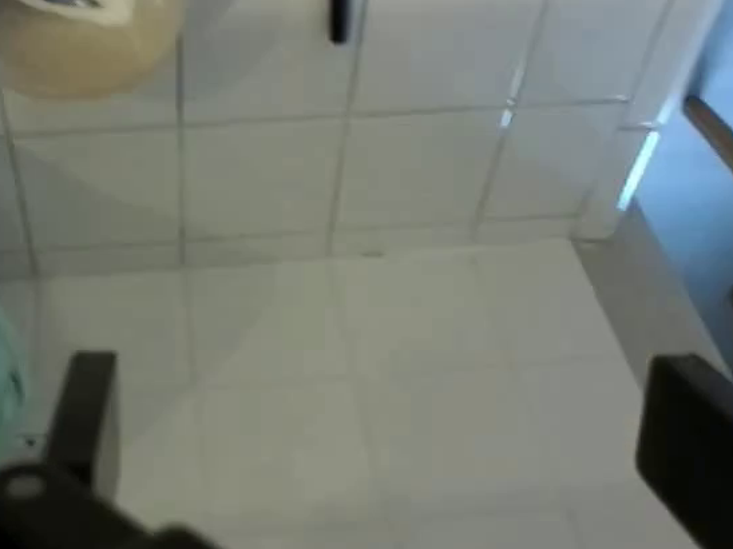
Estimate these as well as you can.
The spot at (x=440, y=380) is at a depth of 26 inches.
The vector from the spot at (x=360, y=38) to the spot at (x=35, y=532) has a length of 20 inches.
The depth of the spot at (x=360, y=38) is 23 inches.
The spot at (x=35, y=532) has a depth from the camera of 4 inches.
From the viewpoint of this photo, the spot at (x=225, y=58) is 23 inches away.
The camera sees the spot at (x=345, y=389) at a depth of 26 inches.
